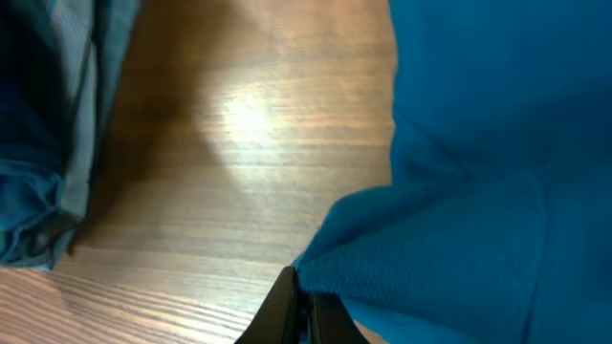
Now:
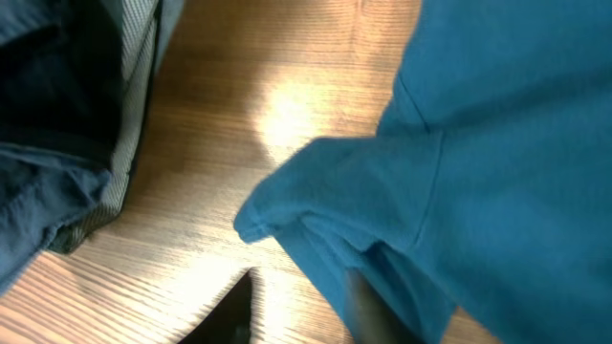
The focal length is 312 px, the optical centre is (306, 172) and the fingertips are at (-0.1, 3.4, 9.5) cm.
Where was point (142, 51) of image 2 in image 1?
[85, 71]
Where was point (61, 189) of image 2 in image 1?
[21, 196]
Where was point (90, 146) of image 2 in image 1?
[35, 153]
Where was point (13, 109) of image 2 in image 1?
out of view
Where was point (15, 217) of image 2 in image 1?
out of view
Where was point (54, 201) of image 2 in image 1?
[12, 205]
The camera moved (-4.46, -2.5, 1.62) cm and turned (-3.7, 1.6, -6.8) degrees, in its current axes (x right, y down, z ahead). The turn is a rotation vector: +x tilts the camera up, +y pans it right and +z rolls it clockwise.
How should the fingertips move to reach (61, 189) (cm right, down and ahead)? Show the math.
Same point in image 1: (21, 196)
Lens distortion: small
Corrected for the turn = (21, 196) rotated by (3.7, -1.6, 6.8) degrees = (5, 141)
Disparity in x = 5 - 61 = -56 px
Pixels from centre = 5 - 306 = -301 px
Depth = (focal length * move right - pixels from centre * move ahead) / disparity = (312 * (-4.46) - (-301) * 1.62) / (-56) = (-1391.52 - (-487.62)) / (-56) = -903.9 / (-56) = 16.1 cm
Right of the camera ~ -12.8 cm
Down from the camera ~ 0.9 cm
From the fingertips = (right, down, depth) - fingertips = (-12.8, 0.9, 16.1) - (-0.1, 3.4, 9.5) = (-12.7, -2.5, 6.6) cm
Between the fingers? no
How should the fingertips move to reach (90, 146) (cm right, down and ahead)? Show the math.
Same point in image 1: (35, 153)
Lens distortion: small
Corrected for the turn = (35, 153) rotated by (3.7, -1.6, 6.8) degrees = (22, 98)
Disparity in x = 22 - 90 = -68 px
Pixels from centre = 22 - 306 = -284 px
Depth = (focal length * move right - pixels from centre * move ahead) / disparity = (312 * (-4.46) - (-284) * 1.62) / (-68) = (-1391.52 - (-460.08)) / (-68) = -931.44 / (-68) = 13.7 cm
Right of the camera = (x - centre x) * depth / focal length = (90 - 306) * 13.7 / 312 = -9.5 cm
Down from the camera = (y - centre y) * depth / focal length = (146 - 172) * 13.7 / 312 = -1.1 cm
From the fingertips = (right, down, depth) - fingertips = (-9.5, -1.1, 13.7) - (-0.1, 3.4, 9.5) = (-9.4, -4.5, 4.2) cm
Between the fingers? no
